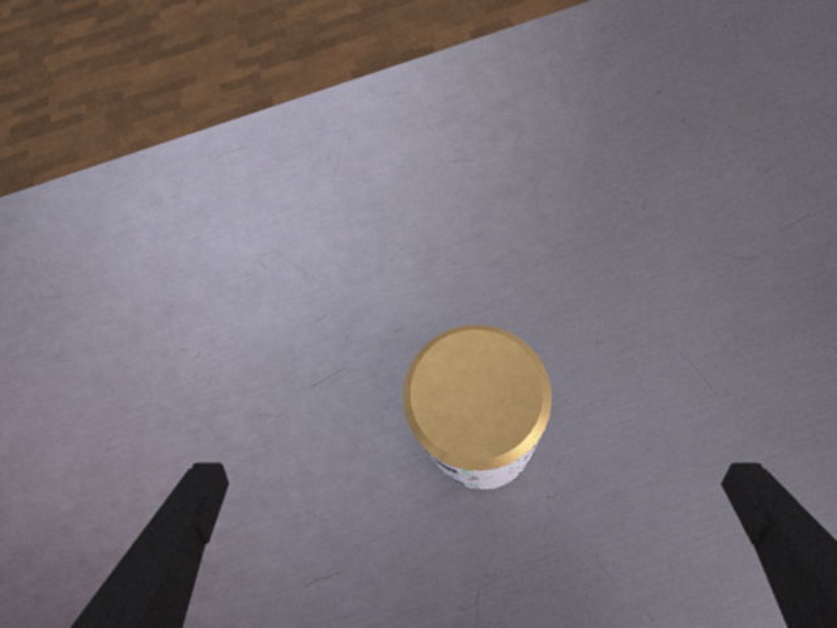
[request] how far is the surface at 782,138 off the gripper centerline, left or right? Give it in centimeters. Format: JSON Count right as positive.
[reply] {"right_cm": 25.2}
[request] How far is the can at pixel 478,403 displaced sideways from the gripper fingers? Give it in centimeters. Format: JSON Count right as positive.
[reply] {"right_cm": 1.3}
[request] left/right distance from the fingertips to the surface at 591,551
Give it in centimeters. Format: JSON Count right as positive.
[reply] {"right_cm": 8.8}
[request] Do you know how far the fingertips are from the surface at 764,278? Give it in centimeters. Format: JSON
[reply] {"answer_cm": 33.7}
